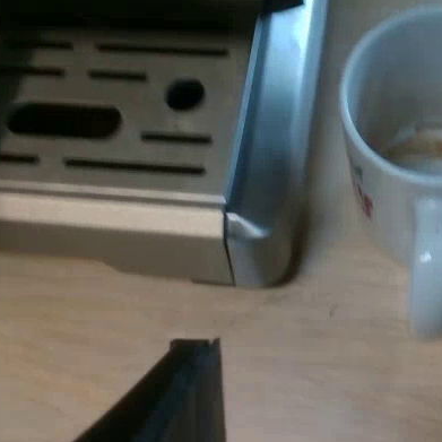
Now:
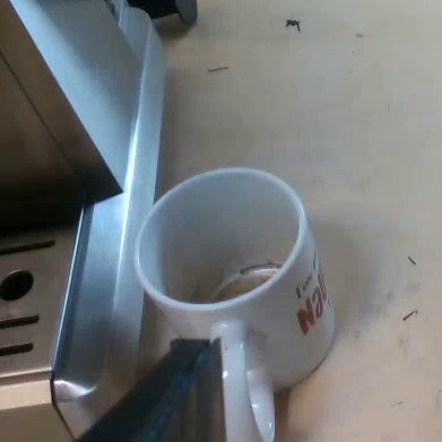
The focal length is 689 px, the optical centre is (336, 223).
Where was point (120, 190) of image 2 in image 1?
[301, 1]
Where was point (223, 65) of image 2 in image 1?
out of view
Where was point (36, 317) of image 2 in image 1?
[208, 137]
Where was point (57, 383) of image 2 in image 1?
[231, 219]
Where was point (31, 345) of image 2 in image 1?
[202, 168]
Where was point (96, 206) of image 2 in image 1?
[275, 16]
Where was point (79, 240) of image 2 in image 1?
[255, 54]
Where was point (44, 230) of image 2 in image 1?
[217, 35]
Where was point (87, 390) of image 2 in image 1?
[260, 233]
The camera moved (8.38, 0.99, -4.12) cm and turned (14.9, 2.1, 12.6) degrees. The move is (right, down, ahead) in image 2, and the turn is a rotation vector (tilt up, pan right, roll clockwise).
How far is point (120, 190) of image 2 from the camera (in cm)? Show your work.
In image 1: (301, 1)
Lens distortion: small
Without the rotation = (301, 1) rotated by (-14.9, -2.1, -12.6) degrees = (251, 201)
Disparity in x = 251 - 120 = 131 px
Pixels from centre = 251 - 336 = -85 px
Depth = (focal length · move right - pixels from centre · move ahead) / disparity = (689 · 8.38 - (-85) · (-4.12)) / 131 = (5773.82 - 350.2) / 131 = 5423.62 / 131 = 41.4 cm
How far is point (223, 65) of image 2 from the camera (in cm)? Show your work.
In image 1: out of view, so can't triangulate
Depth by eye ≈ 55.2 cm
